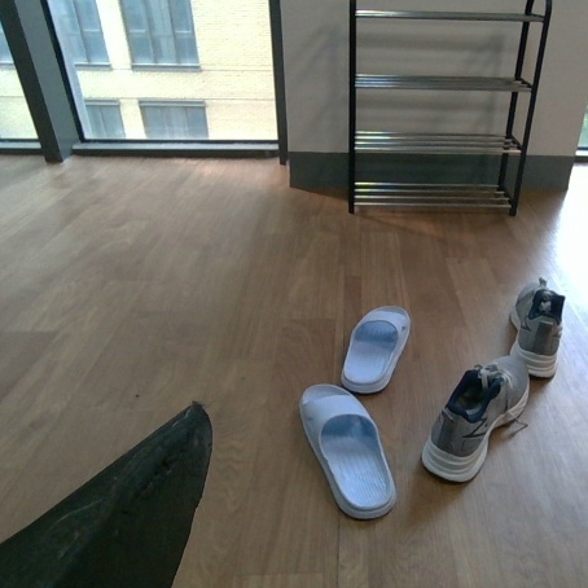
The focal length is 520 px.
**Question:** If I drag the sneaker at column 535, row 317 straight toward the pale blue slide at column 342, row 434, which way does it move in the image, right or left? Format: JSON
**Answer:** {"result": "left"}

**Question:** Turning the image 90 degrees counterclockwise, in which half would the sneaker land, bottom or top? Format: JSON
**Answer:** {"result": "top"}

